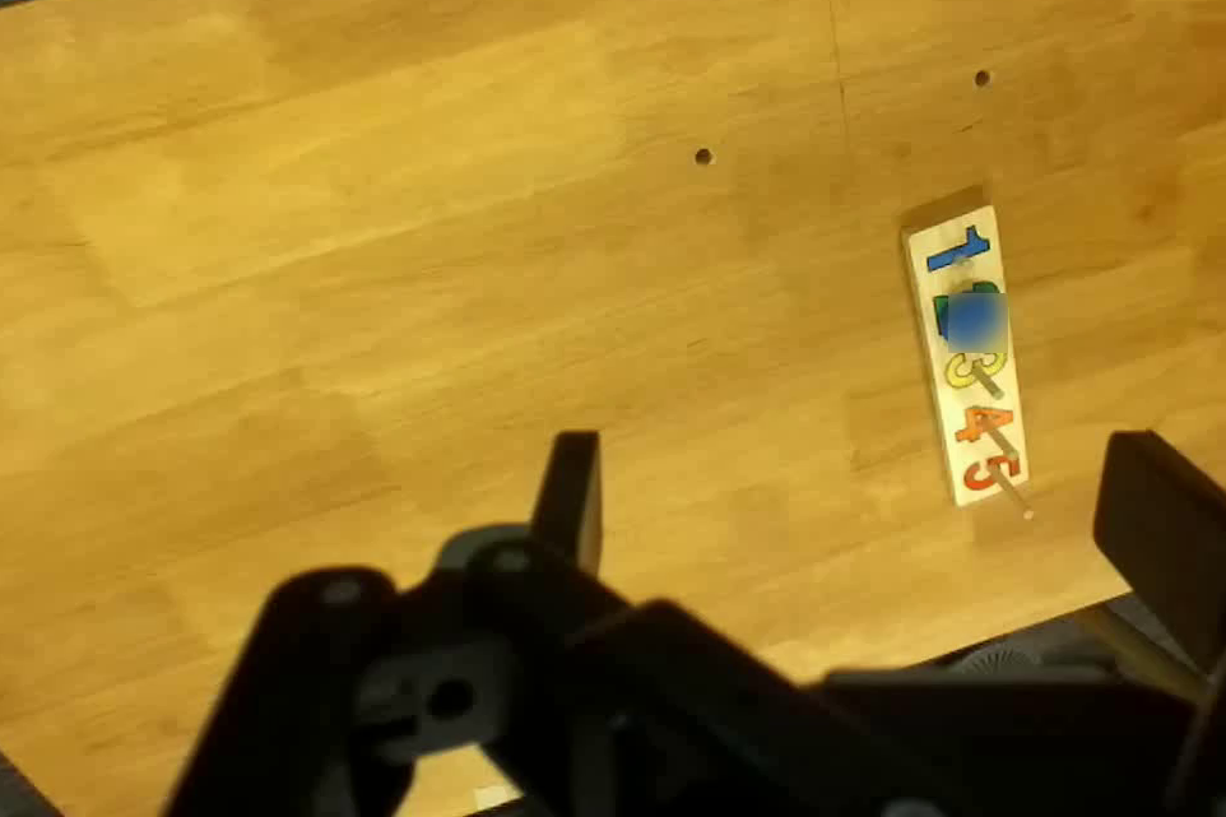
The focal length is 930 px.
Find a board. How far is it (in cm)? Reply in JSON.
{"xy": [956, 251], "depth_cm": 55.9}
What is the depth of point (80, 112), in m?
0.435
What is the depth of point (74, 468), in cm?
51.7
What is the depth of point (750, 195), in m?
0.519
